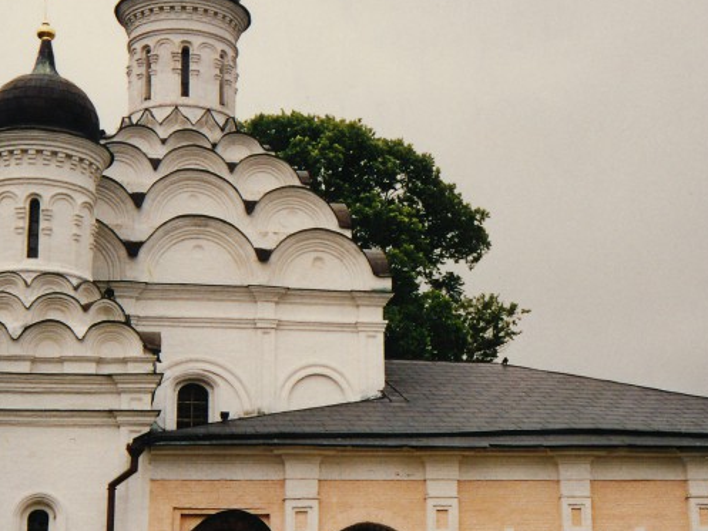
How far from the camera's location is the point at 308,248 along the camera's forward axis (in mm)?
19248

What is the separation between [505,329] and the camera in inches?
1159

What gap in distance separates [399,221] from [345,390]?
940 cm

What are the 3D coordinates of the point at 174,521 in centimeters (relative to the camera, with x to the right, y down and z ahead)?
(-213, 304, 1599)

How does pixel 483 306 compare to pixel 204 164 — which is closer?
pixel 204 164

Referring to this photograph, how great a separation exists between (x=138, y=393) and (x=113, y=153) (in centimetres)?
528

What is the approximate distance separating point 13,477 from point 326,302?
517 centimetres

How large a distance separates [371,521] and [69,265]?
5212mm

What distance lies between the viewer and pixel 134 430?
16171mm

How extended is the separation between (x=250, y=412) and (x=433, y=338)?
946 centimetres

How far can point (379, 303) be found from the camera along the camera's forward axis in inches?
755

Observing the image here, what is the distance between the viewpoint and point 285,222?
1999cm

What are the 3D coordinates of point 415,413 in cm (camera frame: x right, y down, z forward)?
(80, 193, 1741)

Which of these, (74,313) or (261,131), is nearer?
(74,313)

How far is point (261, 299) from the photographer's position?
1886cm

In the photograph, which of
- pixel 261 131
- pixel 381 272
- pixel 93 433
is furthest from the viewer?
pixel 261 131

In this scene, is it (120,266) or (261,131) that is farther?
(261,131)

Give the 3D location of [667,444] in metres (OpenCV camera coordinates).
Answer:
(4.00, 2.29, 16.93)

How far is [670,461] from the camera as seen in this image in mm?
17208

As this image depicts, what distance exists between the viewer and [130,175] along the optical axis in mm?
20493

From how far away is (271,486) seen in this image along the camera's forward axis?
16301 millimetres

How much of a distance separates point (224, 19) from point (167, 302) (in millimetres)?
5912

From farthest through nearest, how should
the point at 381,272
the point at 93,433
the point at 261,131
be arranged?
1. the point at 261,131
2. the point at 381,272
3. the point at 93,433
